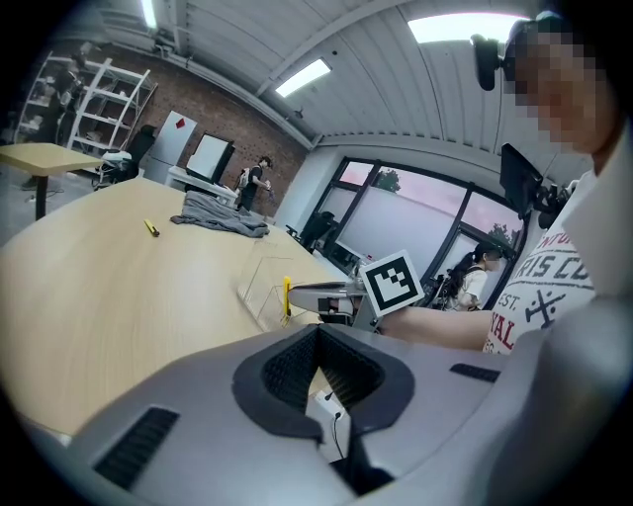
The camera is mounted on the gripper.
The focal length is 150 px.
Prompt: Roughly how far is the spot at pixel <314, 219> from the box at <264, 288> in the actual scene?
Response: 231 cm

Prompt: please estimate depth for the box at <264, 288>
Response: 25 cm from the camera.

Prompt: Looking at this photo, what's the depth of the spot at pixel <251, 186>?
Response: The depth is 281 cm.

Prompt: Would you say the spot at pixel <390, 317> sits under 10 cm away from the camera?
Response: no

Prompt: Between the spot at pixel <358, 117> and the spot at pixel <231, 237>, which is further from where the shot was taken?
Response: I think the spot at pixel <358, 117>.

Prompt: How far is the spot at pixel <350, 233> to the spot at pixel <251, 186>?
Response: Somewhere around 224 cm.

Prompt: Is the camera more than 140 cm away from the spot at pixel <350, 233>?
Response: yes

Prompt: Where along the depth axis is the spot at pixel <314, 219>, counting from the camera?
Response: Roughly 247 cm from the viewpoint.

